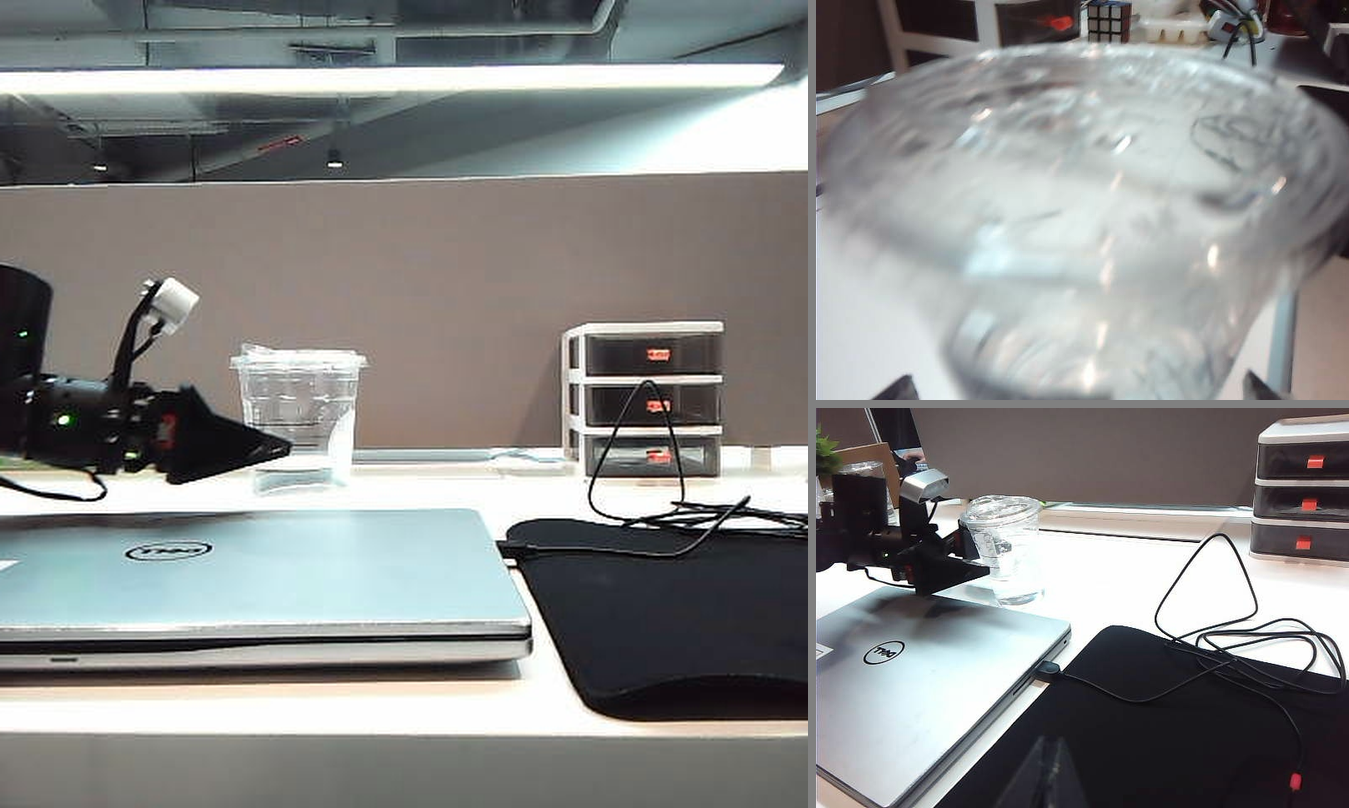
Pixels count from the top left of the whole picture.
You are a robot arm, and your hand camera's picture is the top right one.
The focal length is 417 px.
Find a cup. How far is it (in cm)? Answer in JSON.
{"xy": [1093, 240], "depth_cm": 25.3}
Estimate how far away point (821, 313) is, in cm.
19.8
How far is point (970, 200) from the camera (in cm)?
28.5
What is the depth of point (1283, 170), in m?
0.335
